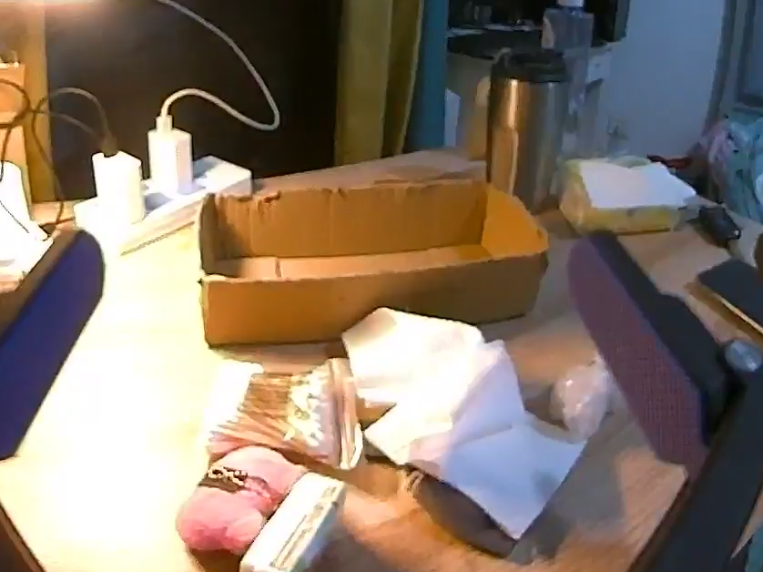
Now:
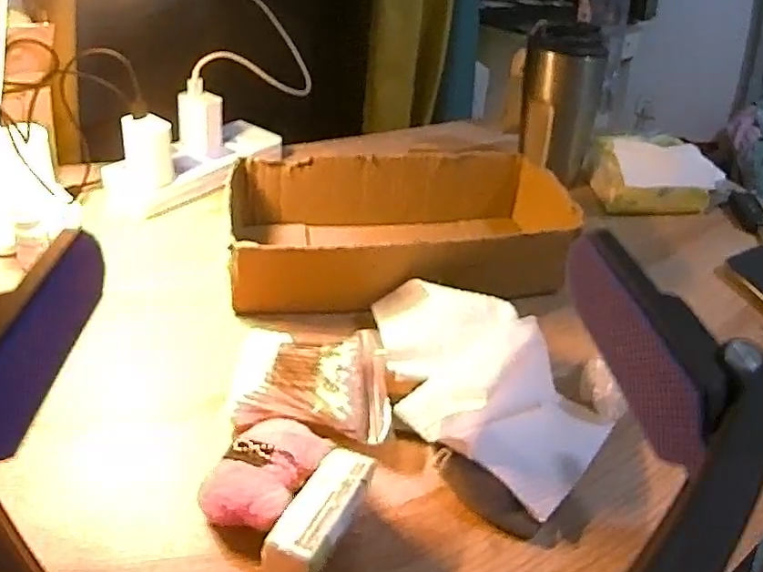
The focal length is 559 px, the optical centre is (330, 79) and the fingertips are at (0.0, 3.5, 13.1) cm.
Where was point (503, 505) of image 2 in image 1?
[477, 524]
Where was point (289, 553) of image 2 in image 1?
out of view
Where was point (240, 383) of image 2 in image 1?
[213, 413]
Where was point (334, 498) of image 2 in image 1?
[306, 521]
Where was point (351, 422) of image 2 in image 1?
[323, 447]
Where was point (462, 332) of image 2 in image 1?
[431, 358]
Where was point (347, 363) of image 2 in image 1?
[317, 391]
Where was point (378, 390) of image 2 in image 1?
[349, 416]
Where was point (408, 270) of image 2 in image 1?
[376, 299]
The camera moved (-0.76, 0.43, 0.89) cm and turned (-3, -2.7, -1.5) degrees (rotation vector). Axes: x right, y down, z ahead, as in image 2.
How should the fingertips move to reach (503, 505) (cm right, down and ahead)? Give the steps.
In image 1: (477, 524)
Lens distortion: too large to triangulate
Estimated depth: about 20.8 cm
Right of the camera: about 8.6 cm
Down from the camera: about 21.2 cm
From the fingertips = (right, down, depth) - fingertips = (8.6, 21.2, 20.8) - (0.0, 3.5, 13.1) = (8.6, 17.7, 7.7) cm
Between the fingers? no
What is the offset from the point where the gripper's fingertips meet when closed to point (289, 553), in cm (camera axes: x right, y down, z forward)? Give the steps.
In image 1: out of view, so can't triangulate
Estimated depth: about 16.2 cm
Right of the camera: about -1.6 cm
Down from the camera: about 18.8 cm
From the fingertips = (right, down, depth) - fingertips = (-1.6, 18.8, 16.2) - (0.0, 3.5, 13.1) = (-1.6, 15.3, 3.1) cm
Between the fingers? no
